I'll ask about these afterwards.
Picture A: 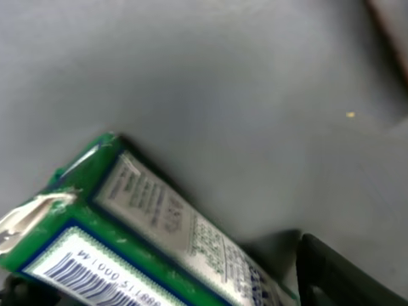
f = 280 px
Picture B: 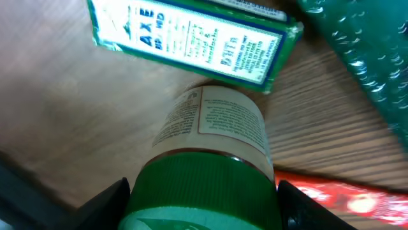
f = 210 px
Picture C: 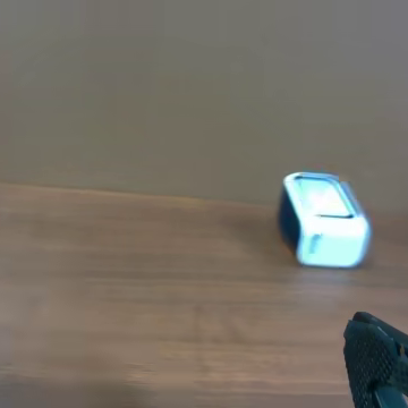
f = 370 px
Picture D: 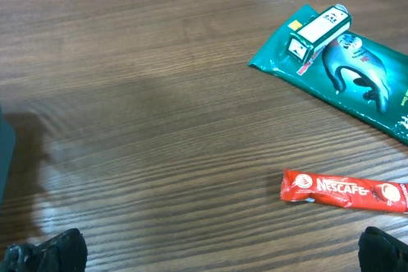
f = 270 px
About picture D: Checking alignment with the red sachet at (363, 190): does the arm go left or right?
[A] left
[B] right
B
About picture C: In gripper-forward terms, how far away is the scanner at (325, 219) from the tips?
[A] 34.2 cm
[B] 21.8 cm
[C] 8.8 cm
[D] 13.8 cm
A
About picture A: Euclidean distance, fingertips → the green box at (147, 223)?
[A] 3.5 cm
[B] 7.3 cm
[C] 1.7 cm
A
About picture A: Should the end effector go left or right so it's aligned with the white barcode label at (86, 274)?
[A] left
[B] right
A
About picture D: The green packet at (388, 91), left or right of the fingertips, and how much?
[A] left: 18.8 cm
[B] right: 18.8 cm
B
